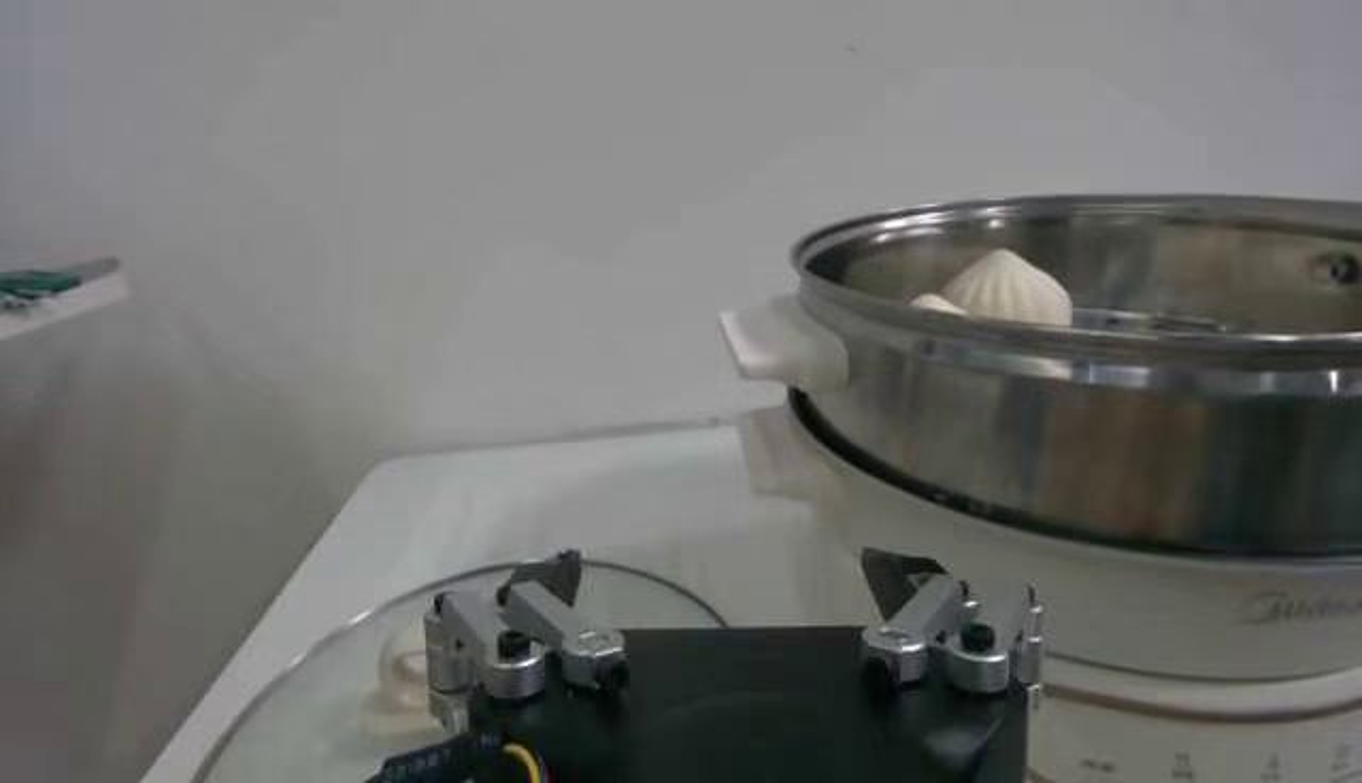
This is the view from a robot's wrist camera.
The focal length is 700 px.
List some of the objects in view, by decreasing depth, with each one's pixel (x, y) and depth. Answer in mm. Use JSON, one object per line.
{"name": "green object", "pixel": [28, 284], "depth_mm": 436}
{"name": "white electric steamer pot", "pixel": [1175, 471], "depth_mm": 214}

